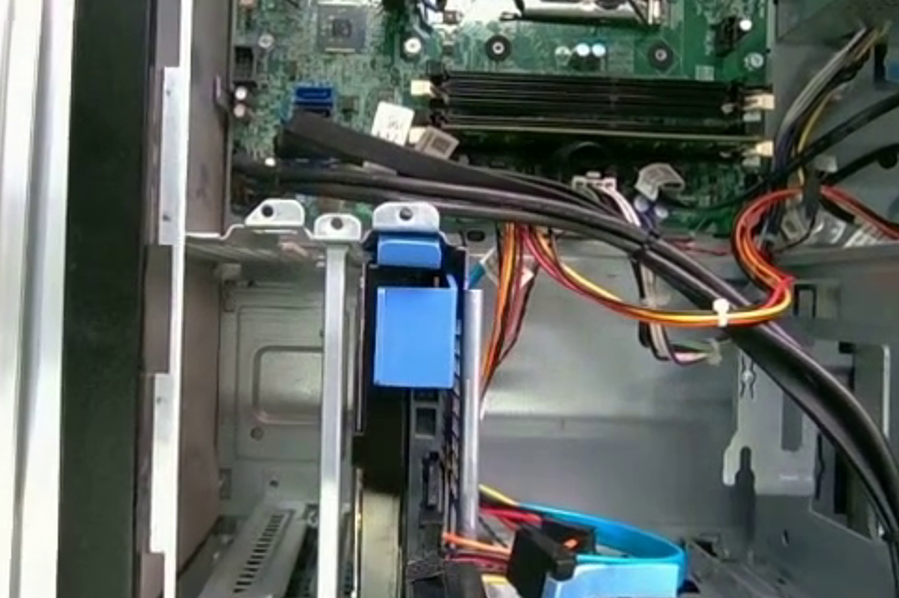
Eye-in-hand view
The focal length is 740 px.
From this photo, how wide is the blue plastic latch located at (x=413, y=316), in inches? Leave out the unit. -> 0.8
